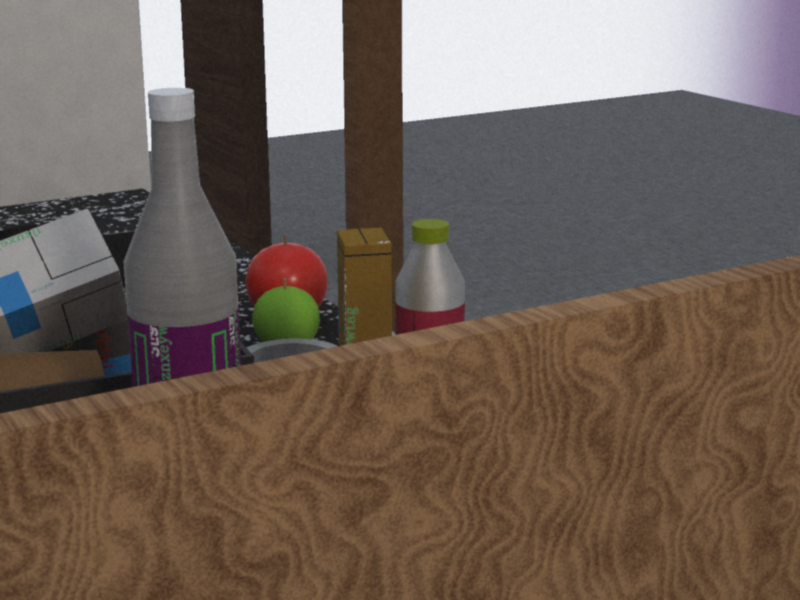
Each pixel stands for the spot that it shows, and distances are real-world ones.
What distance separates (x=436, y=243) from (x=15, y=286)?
33.7 centimetres

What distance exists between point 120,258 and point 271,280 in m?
0.185

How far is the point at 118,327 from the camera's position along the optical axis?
122.2 cm

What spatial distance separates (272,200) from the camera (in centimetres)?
508.3

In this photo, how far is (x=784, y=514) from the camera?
84.0 cm

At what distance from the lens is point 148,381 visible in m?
0.937

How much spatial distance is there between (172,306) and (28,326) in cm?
24.3

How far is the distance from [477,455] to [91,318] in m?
0.527

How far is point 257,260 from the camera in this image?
1.357m

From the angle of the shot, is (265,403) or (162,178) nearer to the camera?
(265,403)

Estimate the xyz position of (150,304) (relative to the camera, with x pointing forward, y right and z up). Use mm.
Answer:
(916, -166, -3)

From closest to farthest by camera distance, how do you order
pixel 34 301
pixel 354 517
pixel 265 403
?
pixel 265 403
pixel 354 517
pixel 34 301

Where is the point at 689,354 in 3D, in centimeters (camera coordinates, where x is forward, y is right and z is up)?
(76.2, 16.0, -3.0)

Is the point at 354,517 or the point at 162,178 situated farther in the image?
the point at 162,178

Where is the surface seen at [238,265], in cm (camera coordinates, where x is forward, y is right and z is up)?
(156.1, -18.3, 3.9)

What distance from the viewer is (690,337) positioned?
75.8 centimetres

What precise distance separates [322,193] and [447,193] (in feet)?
1.542

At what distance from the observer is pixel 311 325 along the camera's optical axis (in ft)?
4.203

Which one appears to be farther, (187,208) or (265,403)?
(187,208)

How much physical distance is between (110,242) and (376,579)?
79.8cm

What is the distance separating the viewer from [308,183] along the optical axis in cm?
533.1

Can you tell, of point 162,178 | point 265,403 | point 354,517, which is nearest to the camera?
point 265,403

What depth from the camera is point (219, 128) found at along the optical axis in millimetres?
4085
